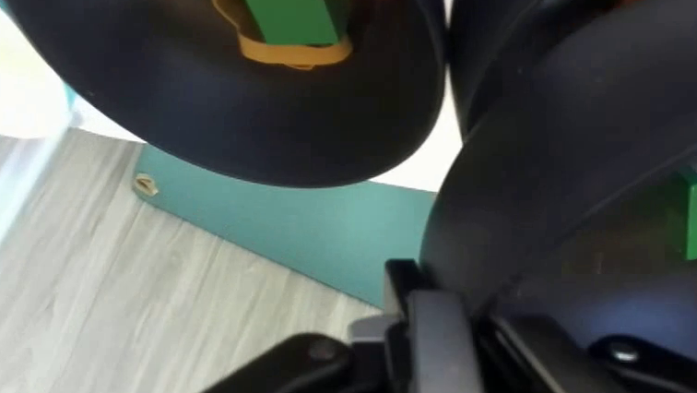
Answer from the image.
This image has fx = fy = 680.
Input: From where this photo was taken, how far away is the spot at pixel (115, 240), in millimetres?
Output: Approximately 1356 millimetres
Input: By how much does the camera's distance to the spot at pixel (621, 348) exceed its distance to the spot at pixel (669, 163), in millimetres?
Output: Approximately 23 millimetres
Input: For this image, determine the depth of the spot at pixel (321, 139). Answer in millimetres.
Output: Approximately 298 millimetres
